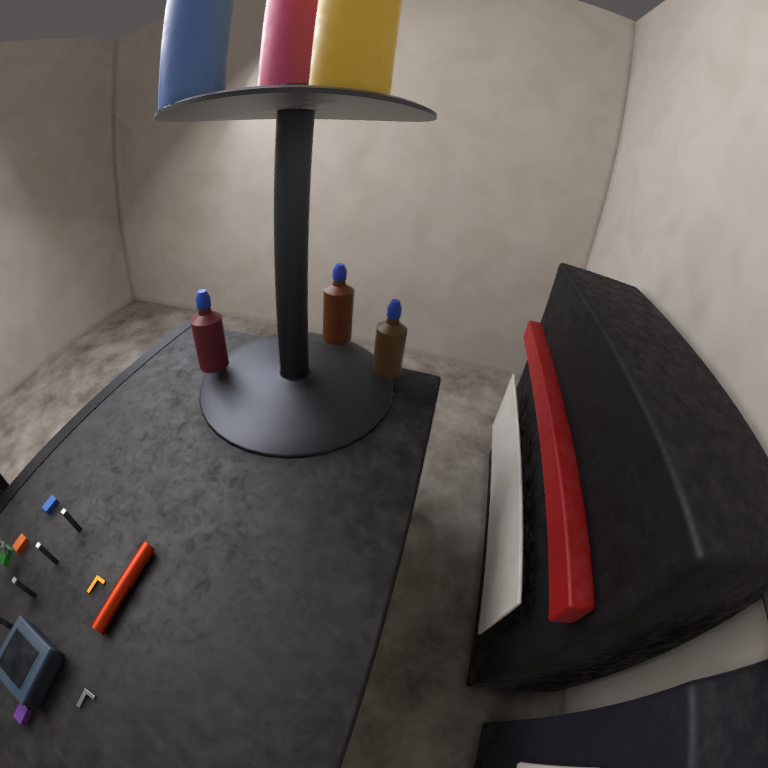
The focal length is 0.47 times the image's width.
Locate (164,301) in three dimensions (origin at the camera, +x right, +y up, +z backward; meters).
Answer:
(-2.377, 0.894, -3.334)

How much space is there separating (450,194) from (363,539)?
221.8 cm

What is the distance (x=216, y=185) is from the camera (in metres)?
2.477

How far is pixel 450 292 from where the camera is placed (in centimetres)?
261.6

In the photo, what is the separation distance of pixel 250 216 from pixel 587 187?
255.7 centimetres

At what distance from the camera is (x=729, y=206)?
72.6 centimetres

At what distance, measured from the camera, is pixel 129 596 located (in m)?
0.579

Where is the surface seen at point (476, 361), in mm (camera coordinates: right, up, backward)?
(763, 186, -2903)

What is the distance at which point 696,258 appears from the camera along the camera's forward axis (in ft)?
3.140

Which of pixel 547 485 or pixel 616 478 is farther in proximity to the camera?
pixel 547 485

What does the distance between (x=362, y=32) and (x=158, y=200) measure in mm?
3179

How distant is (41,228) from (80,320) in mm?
1066

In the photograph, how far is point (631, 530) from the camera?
537mm

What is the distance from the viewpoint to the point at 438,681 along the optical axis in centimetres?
109.9

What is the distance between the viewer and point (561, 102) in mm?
1609

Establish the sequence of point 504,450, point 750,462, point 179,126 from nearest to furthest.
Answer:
point 750,462
point 504,450
point 179,126

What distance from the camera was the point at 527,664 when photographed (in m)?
0.724

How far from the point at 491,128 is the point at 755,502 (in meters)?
2.378

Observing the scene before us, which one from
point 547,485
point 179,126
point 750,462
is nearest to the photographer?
point 750,462

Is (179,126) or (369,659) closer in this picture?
(369,659)

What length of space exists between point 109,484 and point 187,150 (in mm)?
2890

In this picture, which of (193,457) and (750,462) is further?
(193,457)

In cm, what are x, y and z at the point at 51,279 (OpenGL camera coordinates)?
(-307.1, 96.5, -221.7)
